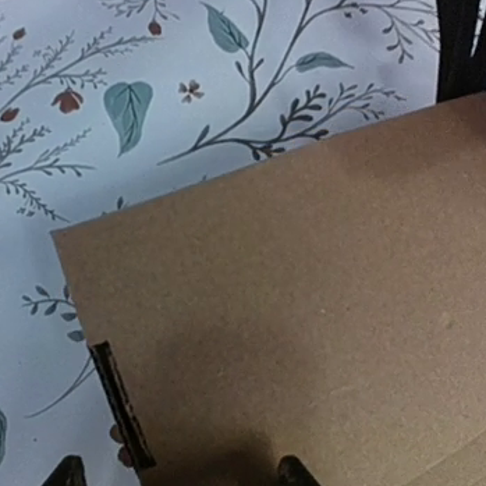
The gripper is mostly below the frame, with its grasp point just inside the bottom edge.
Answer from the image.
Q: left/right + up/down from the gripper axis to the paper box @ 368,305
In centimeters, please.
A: Shift 4.6 cm right and 2.5 cm up.
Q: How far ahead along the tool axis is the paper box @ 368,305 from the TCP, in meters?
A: I'd say 0.030 m.
